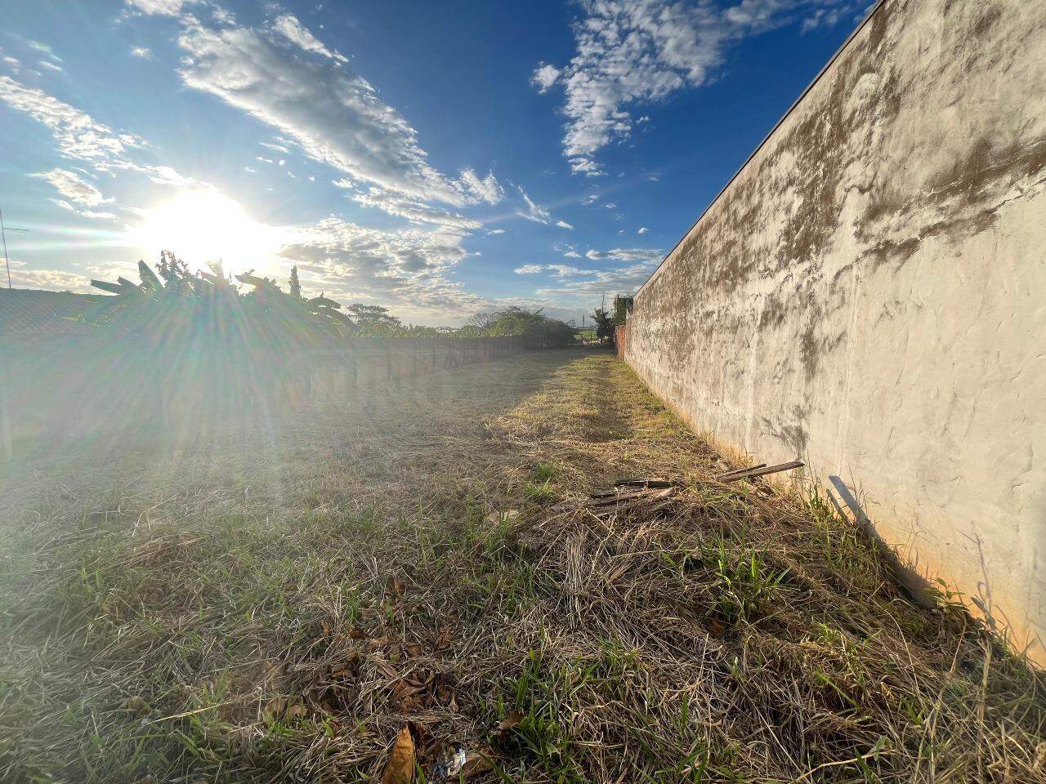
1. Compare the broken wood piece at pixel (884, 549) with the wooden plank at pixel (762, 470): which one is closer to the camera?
Going with the broken wood piece.
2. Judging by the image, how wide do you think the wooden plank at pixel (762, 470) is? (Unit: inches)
Somewhere near 3.3in.
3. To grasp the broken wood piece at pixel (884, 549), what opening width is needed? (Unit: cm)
Best guess: 8.6cm.
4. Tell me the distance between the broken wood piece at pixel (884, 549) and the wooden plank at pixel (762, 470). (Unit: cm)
~125.2cm
